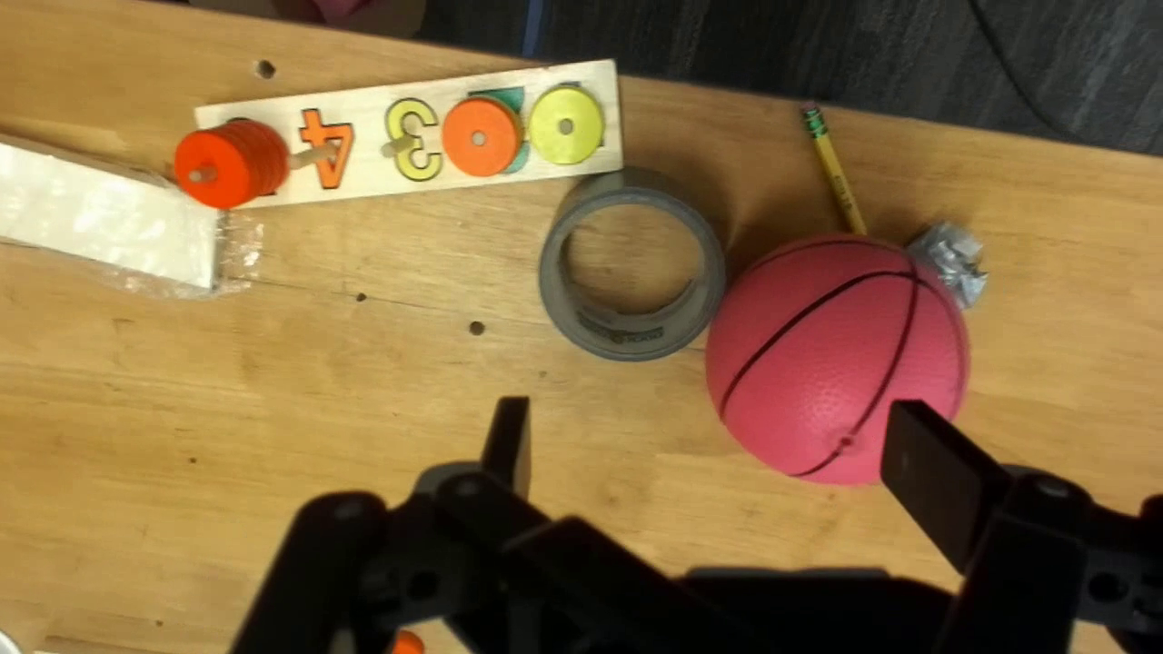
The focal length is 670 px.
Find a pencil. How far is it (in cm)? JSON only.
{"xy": [813, 119], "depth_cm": 32.9}
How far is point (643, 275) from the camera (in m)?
0.38
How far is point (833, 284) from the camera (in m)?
0.28
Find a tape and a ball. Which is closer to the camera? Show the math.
Tape: at (623, 337), depth ≈ 35.6 cm
Ball: at (838, 339), depth ≈ 27.0 cm
Compare the depths: 27.0 < 35.6
Closer: ball
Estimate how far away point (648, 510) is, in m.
0.45
